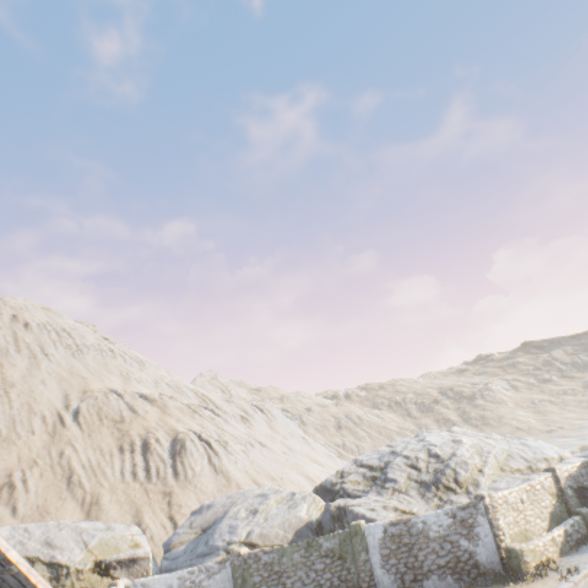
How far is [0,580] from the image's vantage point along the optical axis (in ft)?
21.7

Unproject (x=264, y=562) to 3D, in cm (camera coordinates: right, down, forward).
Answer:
(-121, 1278, 2326)

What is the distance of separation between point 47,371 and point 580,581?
72157 mm

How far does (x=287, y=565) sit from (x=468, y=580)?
828cm

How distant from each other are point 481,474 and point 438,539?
365 inches

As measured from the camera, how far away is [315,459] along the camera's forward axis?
81020 mm

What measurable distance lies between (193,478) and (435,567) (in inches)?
1426

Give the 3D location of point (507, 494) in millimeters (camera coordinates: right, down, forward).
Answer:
(9936, 9197, 20909)

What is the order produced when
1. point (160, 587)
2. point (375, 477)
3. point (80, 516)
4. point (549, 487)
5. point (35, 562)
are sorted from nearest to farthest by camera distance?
point (549, 487), point (160, 587), point (35, 562), point (375, 477), point (80, 516)

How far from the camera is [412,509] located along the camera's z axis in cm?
2495

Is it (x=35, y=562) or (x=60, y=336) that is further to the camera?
(x=60, y=336)

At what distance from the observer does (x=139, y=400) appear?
68.4 metres

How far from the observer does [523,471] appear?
1153 inches

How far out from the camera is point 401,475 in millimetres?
29269

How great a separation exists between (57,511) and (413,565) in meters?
37.2

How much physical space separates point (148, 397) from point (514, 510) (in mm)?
58108

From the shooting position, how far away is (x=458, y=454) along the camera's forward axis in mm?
29930

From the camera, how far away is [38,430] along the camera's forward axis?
5759cm

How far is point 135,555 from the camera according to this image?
26.4 metres

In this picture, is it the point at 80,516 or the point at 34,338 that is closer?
the point at 80,516

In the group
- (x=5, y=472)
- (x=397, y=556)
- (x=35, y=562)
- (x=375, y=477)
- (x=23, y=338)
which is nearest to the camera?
(x=397, y=556)

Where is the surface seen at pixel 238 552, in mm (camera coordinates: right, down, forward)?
(-2498, 12531, 23830)

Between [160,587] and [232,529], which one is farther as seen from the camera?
[232,529]
